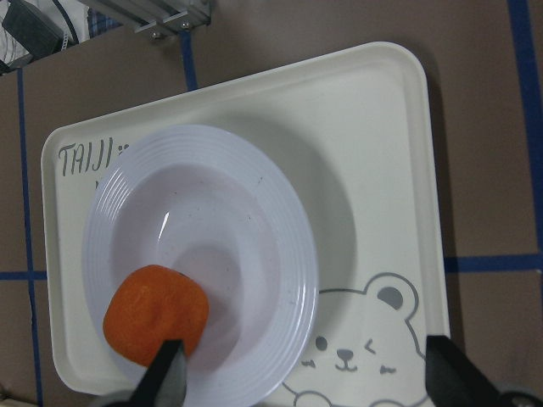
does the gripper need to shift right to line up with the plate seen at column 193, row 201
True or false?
False
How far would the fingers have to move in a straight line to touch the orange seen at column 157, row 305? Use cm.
Around 15.1 centimeters
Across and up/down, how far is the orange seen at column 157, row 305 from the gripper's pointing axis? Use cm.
Left 9.4 centimeters / down 2.7 centimeters
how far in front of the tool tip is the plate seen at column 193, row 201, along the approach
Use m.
Around 0.183 meters
